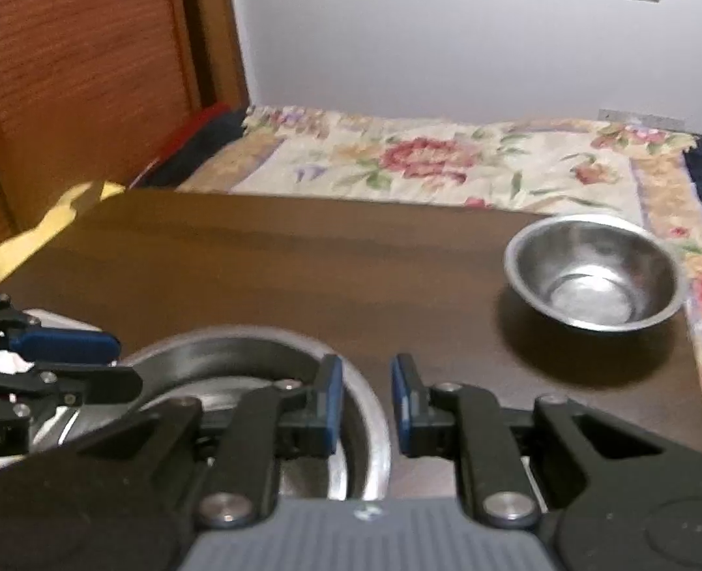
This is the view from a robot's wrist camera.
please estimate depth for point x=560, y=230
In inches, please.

Its depth is about 13.1 in.

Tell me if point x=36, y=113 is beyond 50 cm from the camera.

Yes.

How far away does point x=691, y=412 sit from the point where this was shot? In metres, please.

I'd say 0.226 m.

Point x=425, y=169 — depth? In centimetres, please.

114.4 cm from the camera.

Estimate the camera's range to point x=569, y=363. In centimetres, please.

27.9 cm, roughly.

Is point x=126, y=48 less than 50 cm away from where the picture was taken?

No.

